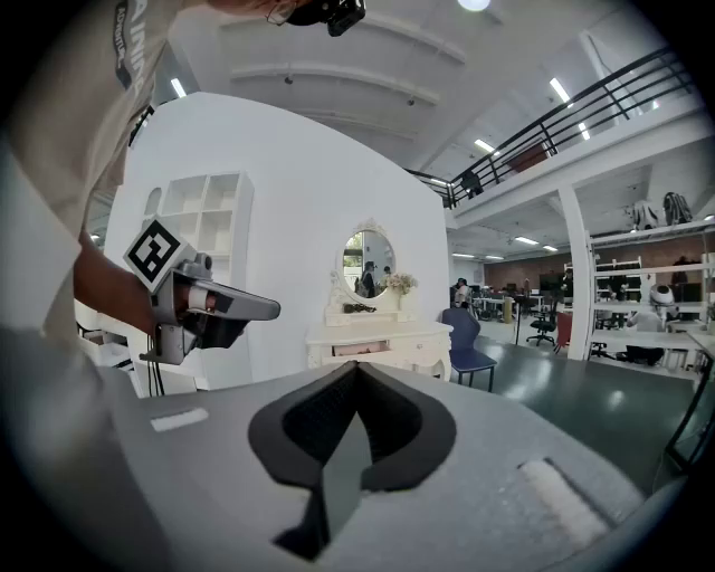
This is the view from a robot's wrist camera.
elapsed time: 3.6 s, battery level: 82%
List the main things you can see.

Gripper, person's arm, square marker, white shelf, vanity table, oval mirror, flowers, blue chair, railing, desks

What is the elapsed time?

The elapsed time is 3.6 s.

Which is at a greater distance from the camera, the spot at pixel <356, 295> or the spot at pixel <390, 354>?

the spot at pixel <356, 295>

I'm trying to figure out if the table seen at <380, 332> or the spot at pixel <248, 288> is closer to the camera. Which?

the table seen at <380, 332>

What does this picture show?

A fisheye view over a gripper's black fingers shows a person holding another gripper device with a square marker, in a large room with a white vanity table and an office area behind.

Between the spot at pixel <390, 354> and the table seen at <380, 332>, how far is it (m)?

0.14 m

